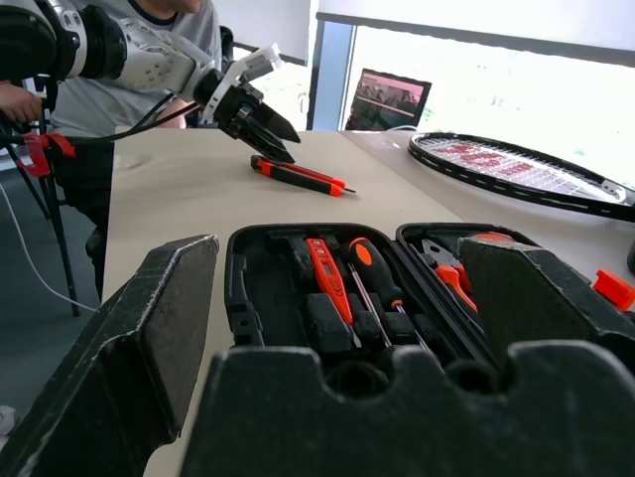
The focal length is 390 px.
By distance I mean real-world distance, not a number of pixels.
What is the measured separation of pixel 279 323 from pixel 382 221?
0.20 meters

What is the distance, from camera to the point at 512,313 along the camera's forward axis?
0.255 feet

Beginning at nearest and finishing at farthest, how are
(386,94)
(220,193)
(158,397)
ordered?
(158,397) → (220,193) → (386,94)

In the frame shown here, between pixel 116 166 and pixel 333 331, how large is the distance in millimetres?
364

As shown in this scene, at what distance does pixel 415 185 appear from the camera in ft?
1.75

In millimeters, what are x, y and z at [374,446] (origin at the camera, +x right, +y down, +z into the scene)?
(6, 22, 40)

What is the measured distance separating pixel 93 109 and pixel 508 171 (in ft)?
3.61

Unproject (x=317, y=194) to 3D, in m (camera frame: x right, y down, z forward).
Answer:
(0.005, -0.048, 0.468)

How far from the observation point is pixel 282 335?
0.820 ft

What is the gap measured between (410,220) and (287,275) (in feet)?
0.60

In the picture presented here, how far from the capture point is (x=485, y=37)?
31.68 inches

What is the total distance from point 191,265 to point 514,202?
0.52 metres

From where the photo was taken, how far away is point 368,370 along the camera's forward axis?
0.05 meters

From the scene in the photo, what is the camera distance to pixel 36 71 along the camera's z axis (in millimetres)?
319

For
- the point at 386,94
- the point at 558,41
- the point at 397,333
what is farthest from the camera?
the point at 386,94

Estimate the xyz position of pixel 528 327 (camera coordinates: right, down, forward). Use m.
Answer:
(0.040, 0.017, 0.072)

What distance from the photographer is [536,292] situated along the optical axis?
0.229 feet

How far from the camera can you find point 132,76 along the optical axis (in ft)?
1.32

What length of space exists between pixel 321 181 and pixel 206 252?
37.4 cm

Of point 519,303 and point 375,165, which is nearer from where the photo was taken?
point 519,303

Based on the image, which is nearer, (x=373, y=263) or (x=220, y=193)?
(x=373, y=263)

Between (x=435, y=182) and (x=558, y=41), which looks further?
(x=558, y=41)

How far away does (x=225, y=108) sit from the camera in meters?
0.44
